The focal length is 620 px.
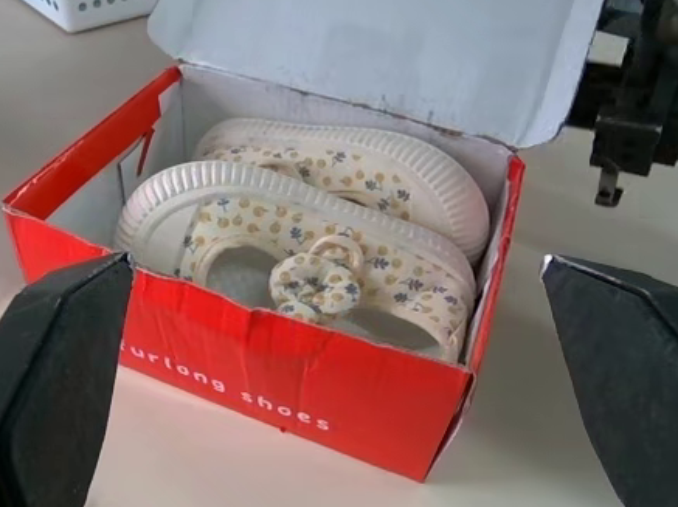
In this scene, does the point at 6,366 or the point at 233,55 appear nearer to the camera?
the point at 6,366

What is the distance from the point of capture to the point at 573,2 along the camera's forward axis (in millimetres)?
293

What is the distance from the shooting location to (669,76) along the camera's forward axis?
257mm

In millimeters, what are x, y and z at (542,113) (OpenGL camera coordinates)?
(94, 65, -292)

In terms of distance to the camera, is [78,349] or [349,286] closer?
[78,349]

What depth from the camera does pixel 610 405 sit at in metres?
0.09

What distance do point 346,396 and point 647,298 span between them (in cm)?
15.5

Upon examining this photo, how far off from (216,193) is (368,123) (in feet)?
0.31

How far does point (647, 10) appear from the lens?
263 mm

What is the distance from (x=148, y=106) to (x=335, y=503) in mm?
212

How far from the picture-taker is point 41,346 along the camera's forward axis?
2.61 inches

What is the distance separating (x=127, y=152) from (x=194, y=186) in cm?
6.2

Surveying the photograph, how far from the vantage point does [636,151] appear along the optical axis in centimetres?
27.1

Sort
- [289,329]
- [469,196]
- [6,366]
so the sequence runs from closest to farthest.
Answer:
[6,366] < [289,329] < [469,196]

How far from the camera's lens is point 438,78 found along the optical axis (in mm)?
307

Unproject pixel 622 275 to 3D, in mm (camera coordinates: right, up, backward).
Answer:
(39, -3, -87)

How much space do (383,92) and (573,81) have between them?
8.8 cm

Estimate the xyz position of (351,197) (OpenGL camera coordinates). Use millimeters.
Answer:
(5, 27, -294)

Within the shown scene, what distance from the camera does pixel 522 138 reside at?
295 millimetres

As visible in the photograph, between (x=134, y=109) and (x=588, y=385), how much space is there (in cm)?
26.8

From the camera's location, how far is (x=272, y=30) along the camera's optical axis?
0.32m

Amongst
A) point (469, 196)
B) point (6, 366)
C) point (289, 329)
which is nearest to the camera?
point (6, 366)

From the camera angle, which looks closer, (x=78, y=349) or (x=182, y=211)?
(x=78, y=349)
